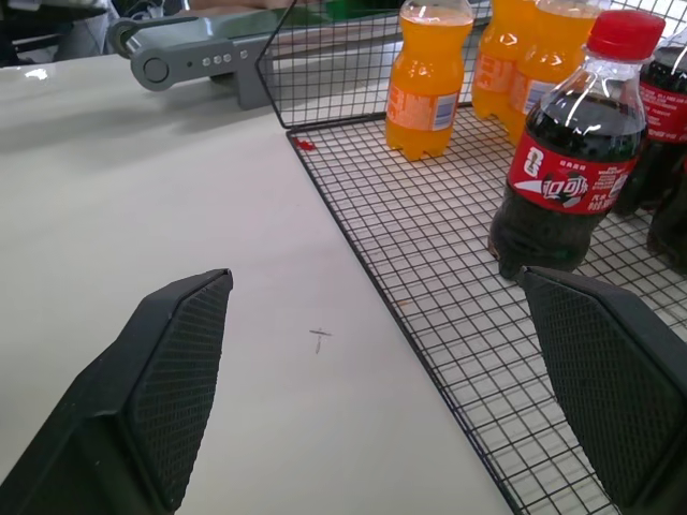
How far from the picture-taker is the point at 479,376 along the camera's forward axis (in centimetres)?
23.7

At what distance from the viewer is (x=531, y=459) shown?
0.204 meters

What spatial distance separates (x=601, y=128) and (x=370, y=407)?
0.606 ft

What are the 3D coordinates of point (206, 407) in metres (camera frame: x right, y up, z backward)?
(-0.026, -0.029, -0.082)

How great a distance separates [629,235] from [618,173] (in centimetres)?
13.4

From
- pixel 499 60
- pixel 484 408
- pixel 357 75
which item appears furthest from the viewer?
pixel 357 75

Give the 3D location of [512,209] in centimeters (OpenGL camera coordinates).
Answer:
(10.6, 2.9, -25.9)

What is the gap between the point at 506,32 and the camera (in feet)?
1.310

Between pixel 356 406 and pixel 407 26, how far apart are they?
28.5 cm

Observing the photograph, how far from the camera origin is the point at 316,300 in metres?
0.271

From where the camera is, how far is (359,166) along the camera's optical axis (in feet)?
1.275

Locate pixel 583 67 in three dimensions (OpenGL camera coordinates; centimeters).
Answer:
(12.5, 9.7, -21.5)

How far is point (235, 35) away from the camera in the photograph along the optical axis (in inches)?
16.94

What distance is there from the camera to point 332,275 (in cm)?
28.8

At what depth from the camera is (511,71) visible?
40.9cm

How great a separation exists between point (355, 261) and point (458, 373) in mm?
104

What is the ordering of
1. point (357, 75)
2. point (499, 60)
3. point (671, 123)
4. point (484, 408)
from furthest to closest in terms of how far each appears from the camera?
point (357, 75)
point (499, 60)
point (671, 123)
point (484, 408)

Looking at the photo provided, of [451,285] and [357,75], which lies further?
[357,75]

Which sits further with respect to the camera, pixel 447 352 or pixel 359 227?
pixel 359 227

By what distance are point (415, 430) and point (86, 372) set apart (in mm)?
183

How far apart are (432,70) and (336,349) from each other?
235 mm

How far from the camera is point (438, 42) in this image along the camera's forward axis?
325 millimetres
